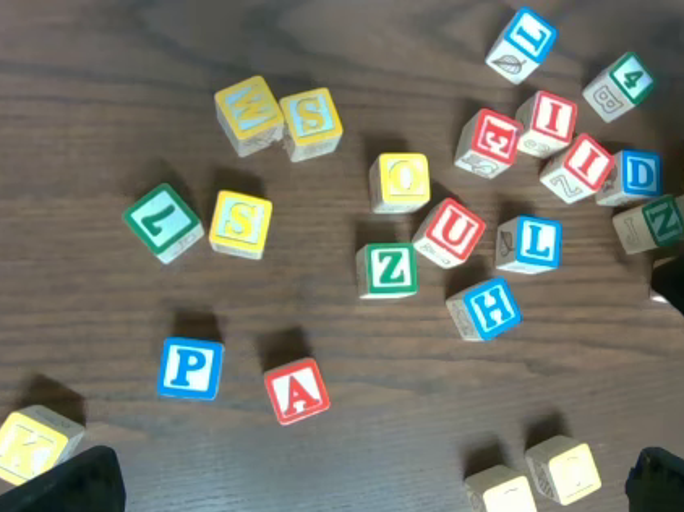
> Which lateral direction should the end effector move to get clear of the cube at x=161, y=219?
Right
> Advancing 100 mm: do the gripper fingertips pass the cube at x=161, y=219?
No
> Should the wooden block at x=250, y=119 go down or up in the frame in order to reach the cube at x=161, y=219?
Down
